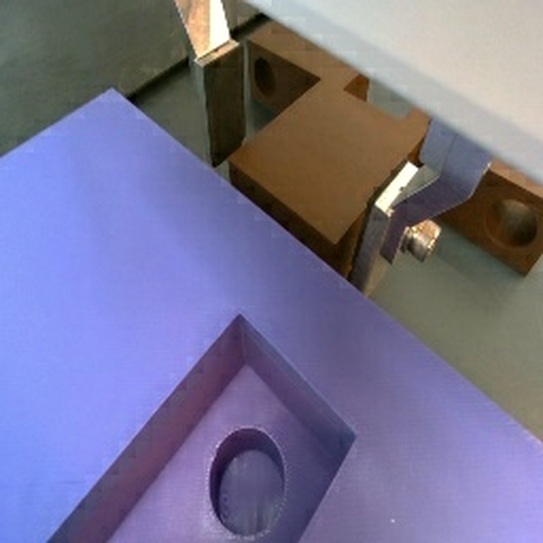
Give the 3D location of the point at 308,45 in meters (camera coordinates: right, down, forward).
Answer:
(0.026, -0.102, 0.197)

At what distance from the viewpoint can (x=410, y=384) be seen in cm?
7.0

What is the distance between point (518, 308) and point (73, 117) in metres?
0.191

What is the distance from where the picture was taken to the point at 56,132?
0.121m

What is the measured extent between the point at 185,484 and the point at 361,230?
0.086 m

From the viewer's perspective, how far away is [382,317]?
0.257ft

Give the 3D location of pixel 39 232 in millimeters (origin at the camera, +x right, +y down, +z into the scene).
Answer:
(-67, -9, 97)

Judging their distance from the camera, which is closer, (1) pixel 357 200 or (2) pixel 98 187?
(2) pixel 98 187

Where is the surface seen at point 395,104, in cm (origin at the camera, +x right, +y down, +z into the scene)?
(8.6, -8.4, 21.8)

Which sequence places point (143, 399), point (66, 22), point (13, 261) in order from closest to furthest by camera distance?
point (143, 399), point (13, 261), point (66, 22)

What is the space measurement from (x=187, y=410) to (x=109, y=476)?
0.066 feet

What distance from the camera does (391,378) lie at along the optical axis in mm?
71

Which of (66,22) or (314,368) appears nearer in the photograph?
(314,368)

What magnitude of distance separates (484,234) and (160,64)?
21.8cm

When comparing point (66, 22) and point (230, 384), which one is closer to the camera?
point (230, 384)

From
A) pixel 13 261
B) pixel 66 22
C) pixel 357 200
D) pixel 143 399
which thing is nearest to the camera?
pixel 143 399

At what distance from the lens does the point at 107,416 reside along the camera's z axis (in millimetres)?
70

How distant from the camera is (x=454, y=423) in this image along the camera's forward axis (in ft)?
0.216

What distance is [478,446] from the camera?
0.209 ft

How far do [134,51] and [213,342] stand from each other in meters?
0.208

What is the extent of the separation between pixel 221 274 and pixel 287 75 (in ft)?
0.469

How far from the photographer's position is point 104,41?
21.5 centimetres

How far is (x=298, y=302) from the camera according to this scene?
0.081m
